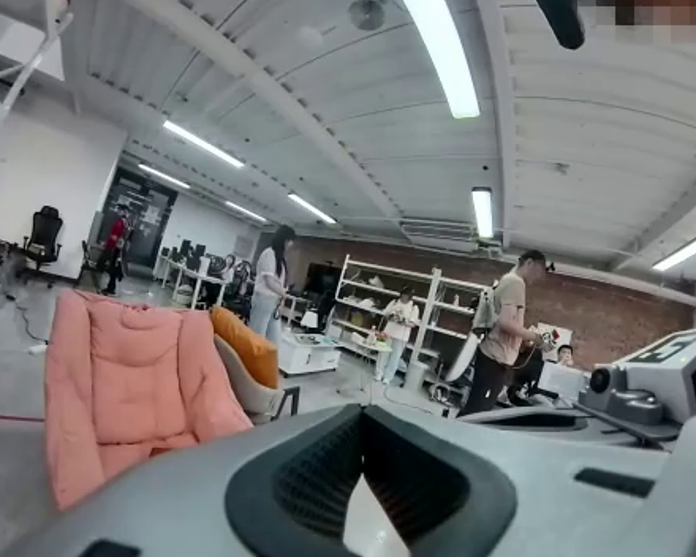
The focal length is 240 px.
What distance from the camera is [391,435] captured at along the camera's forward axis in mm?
75

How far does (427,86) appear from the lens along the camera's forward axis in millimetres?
1599

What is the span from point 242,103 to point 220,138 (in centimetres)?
115.1

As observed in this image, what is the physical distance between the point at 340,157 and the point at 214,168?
120.06 inches

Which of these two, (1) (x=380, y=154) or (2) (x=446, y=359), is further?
(2) (x=446, y=359)

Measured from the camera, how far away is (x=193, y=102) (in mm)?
2331

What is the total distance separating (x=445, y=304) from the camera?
383.1 centimetres

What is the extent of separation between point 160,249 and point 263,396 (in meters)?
5.421

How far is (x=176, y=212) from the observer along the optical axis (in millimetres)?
4712

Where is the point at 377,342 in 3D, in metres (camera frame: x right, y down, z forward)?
(0.321, 0.710, 2.563)

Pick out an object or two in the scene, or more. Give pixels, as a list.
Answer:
- pink chair [125, 382]

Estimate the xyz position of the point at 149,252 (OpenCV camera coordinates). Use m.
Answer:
(-4.613, -0.655, 4.698)

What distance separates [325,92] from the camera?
199.4 cm

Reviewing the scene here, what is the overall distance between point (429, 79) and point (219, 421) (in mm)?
2473

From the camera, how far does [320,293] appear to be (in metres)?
5.171

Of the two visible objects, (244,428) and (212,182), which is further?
(212,182)

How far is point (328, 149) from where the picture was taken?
8.957 ft
